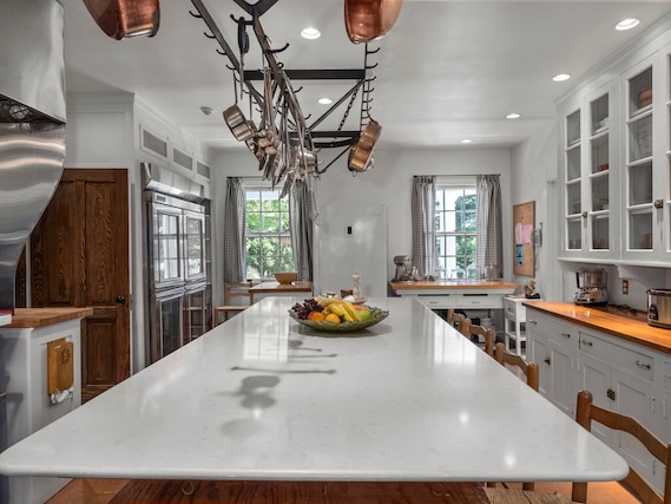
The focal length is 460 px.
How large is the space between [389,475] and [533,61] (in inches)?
127

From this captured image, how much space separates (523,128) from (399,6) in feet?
14.2

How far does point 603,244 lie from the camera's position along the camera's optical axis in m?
3.14

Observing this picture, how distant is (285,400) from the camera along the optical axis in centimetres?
116

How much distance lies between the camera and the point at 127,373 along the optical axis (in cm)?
388

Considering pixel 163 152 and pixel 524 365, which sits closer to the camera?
pixel 524 365

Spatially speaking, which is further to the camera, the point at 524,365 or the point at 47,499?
the point at 47,499

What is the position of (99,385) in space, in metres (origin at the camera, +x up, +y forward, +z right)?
(-1.12, 3.90, -1.97)

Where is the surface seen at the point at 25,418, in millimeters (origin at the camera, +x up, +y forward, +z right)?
(-765, 2153, -1426)

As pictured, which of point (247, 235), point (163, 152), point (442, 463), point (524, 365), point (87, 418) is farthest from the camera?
point (247, 235)

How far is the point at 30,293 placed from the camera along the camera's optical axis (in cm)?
383

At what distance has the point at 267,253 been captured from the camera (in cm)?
633

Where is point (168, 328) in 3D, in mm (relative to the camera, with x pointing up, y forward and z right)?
(-734, 4431, -1600)

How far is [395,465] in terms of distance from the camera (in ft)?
2.61

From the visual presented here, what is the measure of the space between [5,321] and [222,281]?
4154 mm

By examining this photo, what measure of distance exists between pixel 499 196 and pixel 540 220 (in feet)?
3.28

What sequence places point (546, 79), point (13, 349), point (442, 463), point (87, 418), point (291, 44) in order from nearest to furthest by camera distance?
point (442, 463)
point (87, 418)
point (13, 349)
point (291, 44)
point (546, 79)

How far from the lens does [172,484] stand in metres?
1.01

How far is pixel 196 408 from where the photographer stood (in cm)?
111

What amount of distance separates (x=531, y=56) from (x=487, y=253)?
10.8ft

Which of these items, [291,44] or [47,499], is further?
[291,44]

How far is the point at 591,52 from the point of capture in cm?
298

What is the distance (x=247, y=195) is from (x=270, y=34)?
145 inches
